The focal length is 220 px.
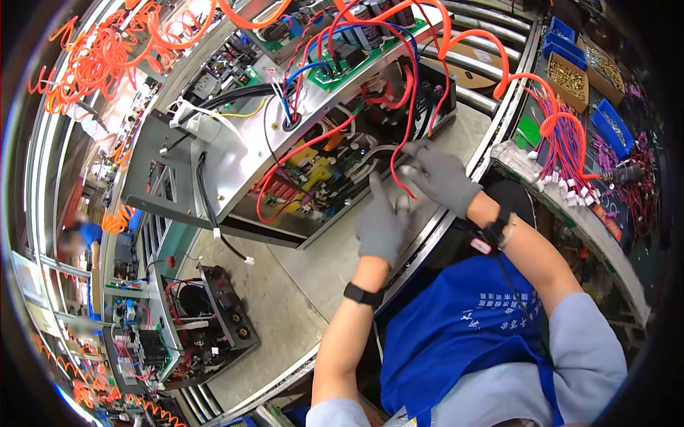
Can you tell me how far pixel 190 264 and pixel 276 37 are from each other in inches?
36.28

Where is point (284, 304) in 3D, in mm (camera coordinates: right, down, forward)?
(-136, 250, 498)

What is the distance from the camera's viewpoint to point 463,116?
1.410 feet

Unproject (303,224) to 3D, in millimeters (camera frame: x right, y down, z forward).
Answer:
(-81, 47, 504)

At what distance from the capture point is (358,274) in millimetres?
330

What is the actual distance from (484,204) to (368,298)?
0.226 metres

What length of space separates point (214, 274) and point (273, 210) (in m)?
0.338

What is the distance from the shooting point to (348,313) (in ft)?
0.978

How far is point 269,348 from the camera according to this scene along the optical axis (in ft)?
1.555

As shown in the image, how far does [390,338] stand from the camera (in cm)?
44.2

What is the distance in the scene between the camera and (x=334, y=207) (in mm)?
497

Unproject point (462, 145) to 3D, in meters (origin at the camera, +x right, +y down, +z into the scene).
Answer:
(0.271, -0.130, 0.414)

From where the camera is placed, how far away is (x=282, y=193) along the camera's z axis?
35.4 centimetres

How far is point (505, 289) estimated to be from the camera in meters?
0.299

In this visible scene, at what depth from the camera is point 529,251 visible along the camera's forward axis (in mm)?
235
